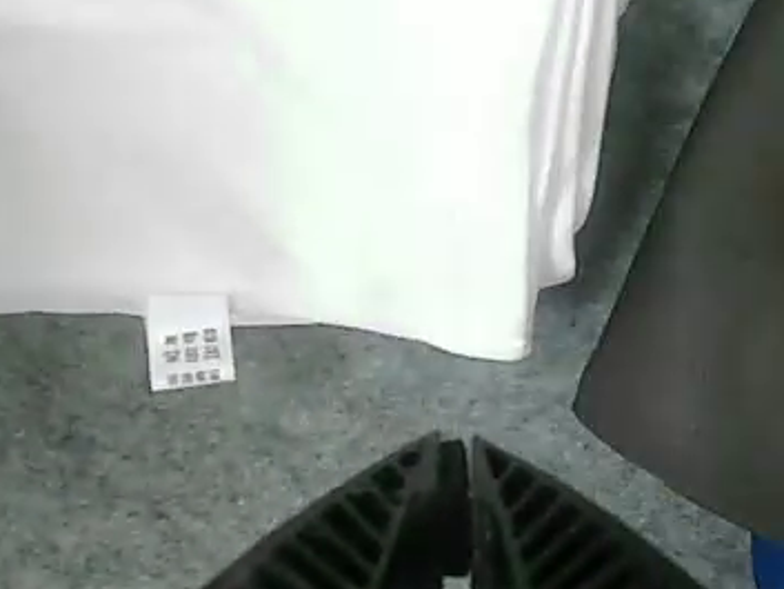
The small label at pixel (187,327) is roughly 0.017 m across.
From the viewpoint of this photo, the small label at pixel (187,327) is 0.201 m away.
